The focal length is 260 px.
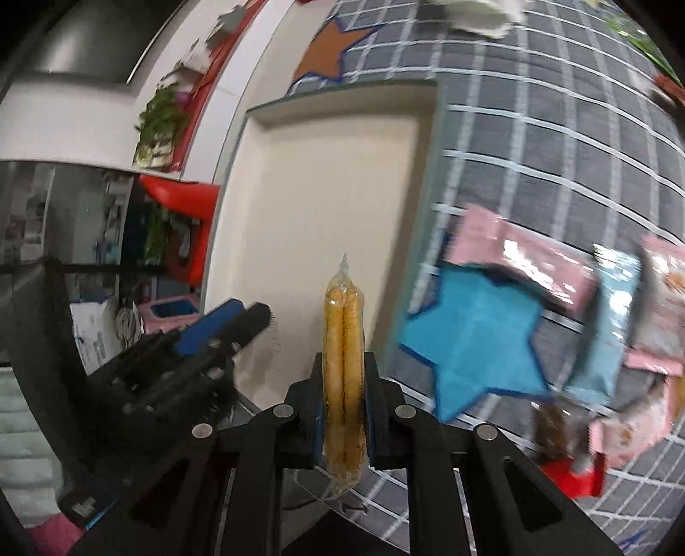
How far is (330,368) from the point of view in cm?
9.9

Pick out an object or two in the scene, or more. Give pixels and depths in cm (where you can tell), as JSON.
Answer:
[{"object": "grey checked mat", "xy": [535, 128], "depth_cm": 11.7}, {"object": "clear-wrapped yellow pastry pack", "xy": [343, 377]}]

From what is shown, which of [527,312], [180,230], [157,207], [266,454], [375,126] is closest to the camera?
[266,454]

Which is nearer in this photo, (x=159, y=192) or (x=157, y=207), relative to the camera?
(x=159, y=192)

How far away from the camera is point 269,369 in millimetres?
247

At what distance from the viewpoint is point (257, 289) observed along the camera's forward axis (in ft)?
0.829

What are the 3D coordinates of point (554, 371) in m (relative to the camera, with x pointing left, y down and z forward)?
(-0.131, 0.050, 0.120)

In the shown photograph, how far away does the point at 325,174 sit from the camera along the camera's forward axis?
0.208m

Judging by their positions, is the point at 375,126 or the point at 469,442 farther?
the point at 375,126

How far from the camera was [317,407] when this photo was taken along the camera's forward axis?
0.079 meters

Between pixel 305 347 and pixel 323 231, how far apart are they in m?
0.100

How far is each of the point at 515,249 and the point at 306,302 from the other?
0.164 m

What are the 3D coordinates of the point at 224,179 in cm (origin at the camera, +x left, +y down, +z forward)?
(12.5, -11.6, 23.6)

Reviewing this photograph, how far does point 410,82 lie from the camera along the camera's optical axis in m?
0.138

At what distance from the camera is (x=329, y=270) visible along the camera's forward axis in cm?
20.7

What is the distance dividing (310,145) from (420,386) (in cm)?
22.4

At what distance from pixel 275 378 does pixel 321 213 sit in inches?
6.38

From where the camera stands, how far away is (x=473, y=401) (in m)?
0.149
